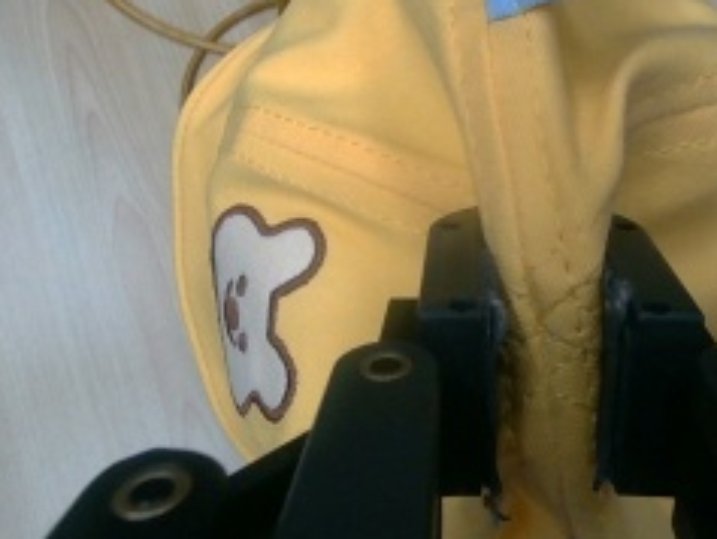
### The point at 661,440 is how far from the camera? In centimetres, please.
7.8 centimetres or so.

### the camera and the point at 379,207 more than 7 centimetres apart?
Yep.

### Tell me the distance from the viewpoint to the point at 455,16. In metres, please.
Close to 0.087 metres.

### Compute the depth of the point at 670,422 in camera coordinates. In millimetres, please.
77 millimetres, roughly.

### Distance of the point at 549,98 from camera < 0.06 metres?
Nope.

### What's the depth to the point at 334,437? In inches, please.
That's 2.5 inches.

